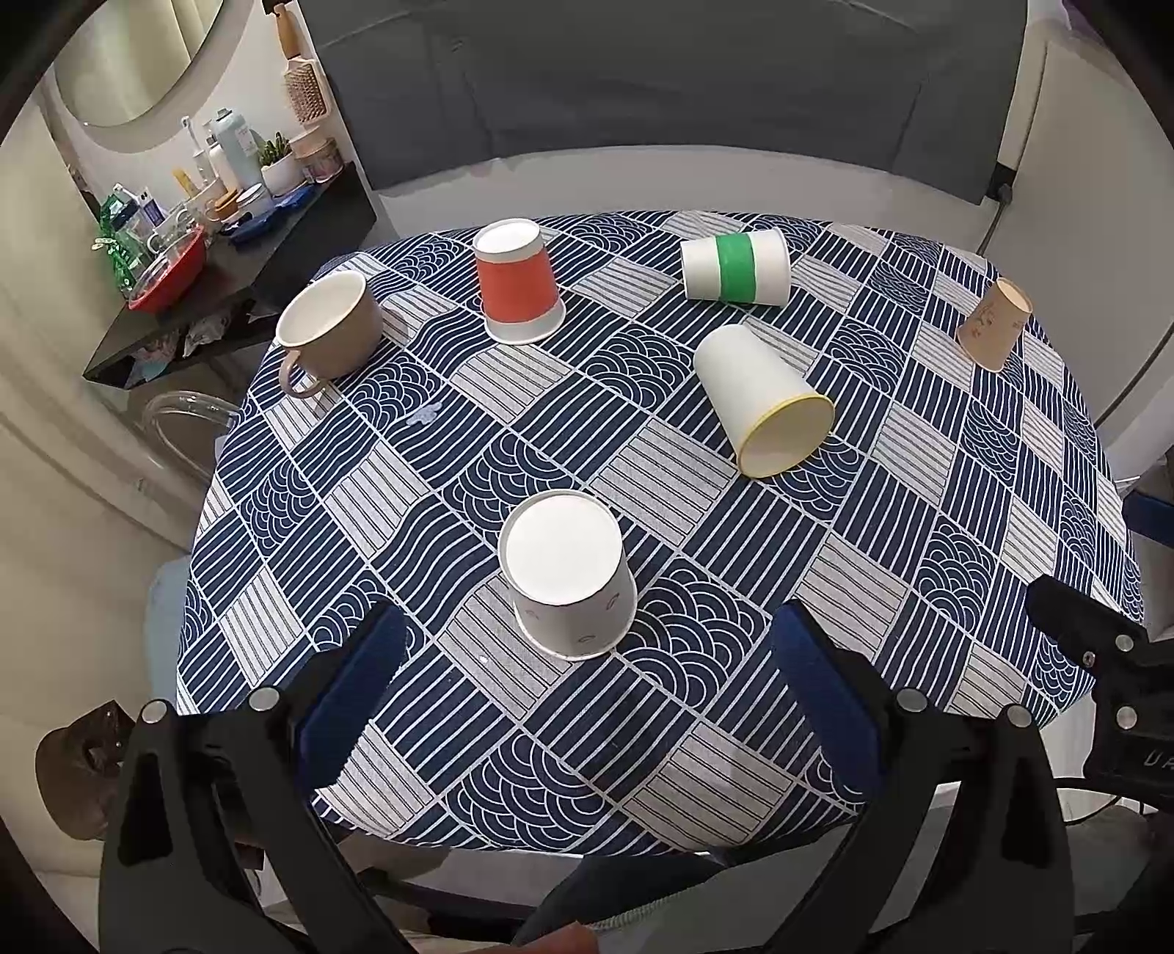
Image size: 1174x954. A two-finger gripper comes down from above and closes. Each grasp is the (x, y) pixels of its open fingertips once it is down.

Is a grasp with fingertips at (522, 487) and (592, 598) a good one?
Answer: No

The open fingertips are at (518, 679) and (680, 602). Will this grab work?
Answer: No

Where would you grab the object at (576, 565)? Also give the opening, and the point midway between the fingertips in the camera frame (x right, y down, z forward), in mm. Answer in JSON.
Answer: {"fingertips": [[499, 606], [645, 549]], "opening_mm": 77, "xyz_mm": [-6, 48, 216]}

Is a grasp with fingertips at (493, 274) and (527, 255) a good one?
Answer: No

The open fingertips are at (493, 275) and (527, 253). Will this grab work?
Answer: No

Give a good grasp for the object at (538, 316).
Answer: [[467, 280], [561, 257]]

